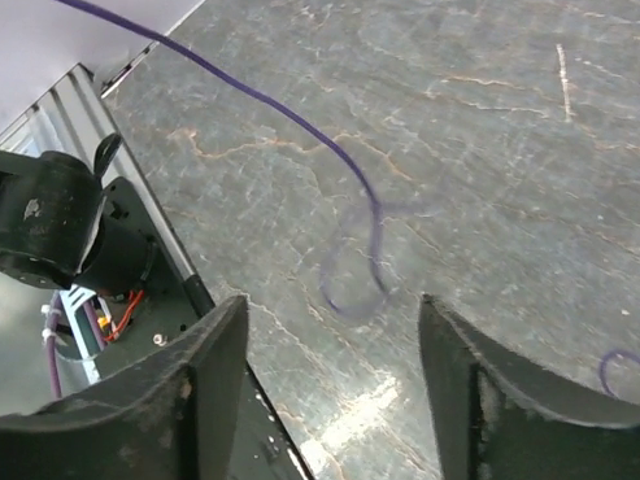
Relative to the camera, the surface at column 631, row 170 sits at a depth of 31.8cm.
The Euclidean distance from the surface at column 146, row 334 to the surface at column 329, row 340 measures 16.1cm.
The surface at column 146, row 334 appears at a camera distance of 42.1cm.
Of the surface at column 135, row 46 and the surface at column 329, row 340, the one nearer the lens is the surface at column 329, row 340.
The distance from the surface at column 549, row 158 to the surface at column 373, row 191 is 12.8cm.
From the lens, the surface at column 395, row 186 is about 38.5cm away.
The surface at column 549, row 158 has a depth from the camera of 34.3cm.
The estimated depth of the surface at column 373, row 191 from the camera is 39.2cm.
